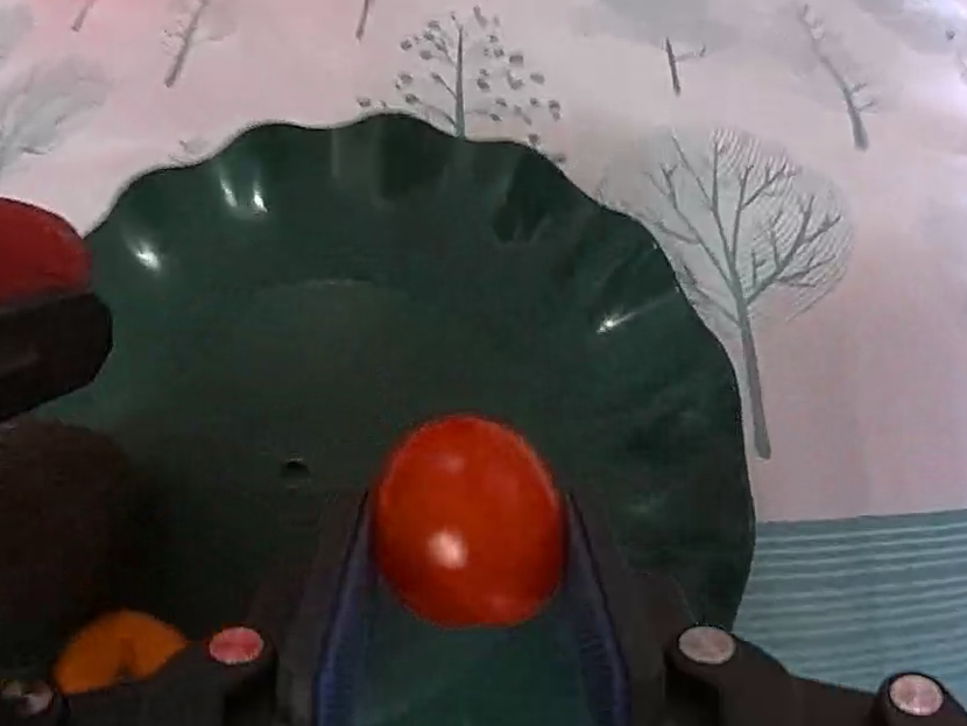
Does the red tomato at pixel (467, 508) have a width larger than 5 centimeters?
No

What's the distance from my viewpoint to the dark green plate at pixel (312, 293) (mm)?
About 224 millimeters

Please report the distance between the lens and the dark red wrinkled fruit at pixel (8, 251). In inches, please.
About 4.4 inches

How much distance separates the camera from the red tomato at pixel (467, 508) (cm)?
About 10.6 centimeters

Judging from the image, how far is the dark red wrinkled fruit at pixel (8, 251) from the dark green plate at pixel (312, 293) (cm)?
About 11.8 centimeters

